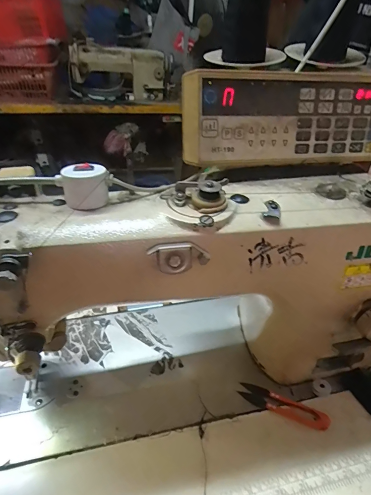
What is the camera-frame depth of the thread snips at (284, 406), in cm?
38.8
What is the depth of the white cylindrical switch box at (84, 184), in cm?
26.9
